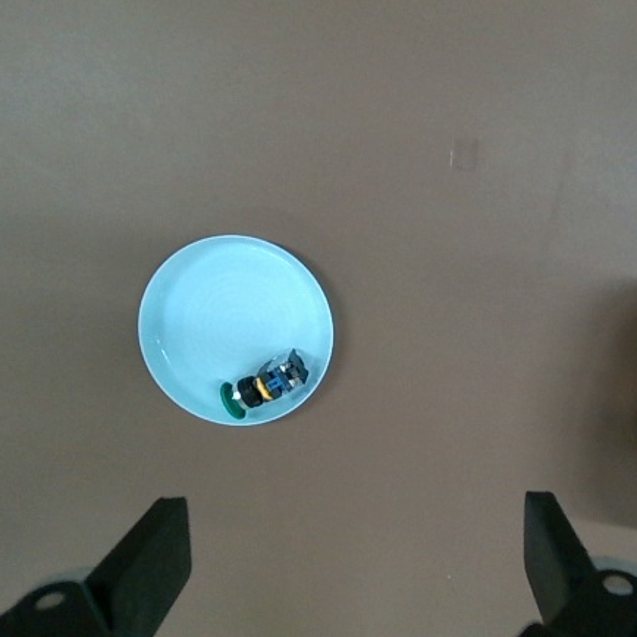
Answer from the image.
**how much further does the gripper need to advance to be level with the light blue plate at (231,303)
Answer in a sentence.**
The approach-axis offset between the TCP and the light blue plate at (231,303) is 391 mm.

**As viewed from the wrist camera, by how much is the light blue plate at (231,303) above or below the gripper's line? Answer in a sentence.**
The vertical component of the light blue plate at (231,303)'s offset from the gripper axis, in the wrist image, is 16 mm up.

**how far sideways is the light blue plate at (231,303) from the tool tip
Answer in a sentence.**
I need to move sideways to line up with the light blue plate at (231,303), and the move is 151 mm to the left.

